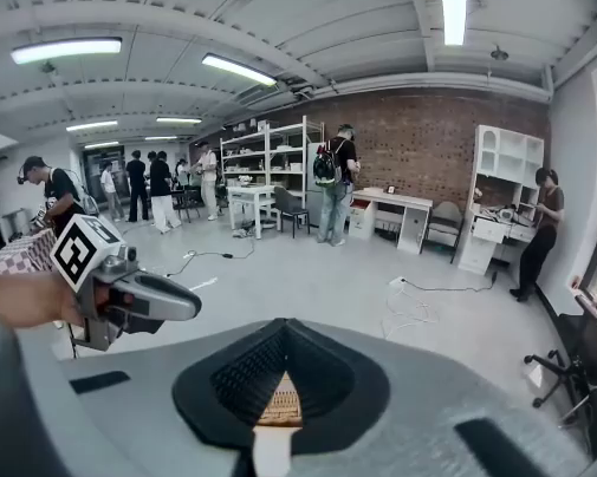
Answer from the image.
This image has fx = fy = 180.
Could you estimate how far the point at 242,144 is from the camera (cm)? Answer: It's roughly 443.7 cm from the lens.
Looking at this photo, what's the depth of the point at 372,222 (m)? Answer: I'd estimate 2.882 m.
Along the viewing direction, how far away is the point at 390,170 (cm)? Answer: Somewhere near 268.8 cm.
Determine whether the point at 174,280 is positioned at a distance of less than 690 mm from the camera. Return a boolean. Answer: false
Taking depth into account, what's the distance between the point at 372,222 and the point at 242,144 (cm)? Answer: Straight line: 392.8 cm.
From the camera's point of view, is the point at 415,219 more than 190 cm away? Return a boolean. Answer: true
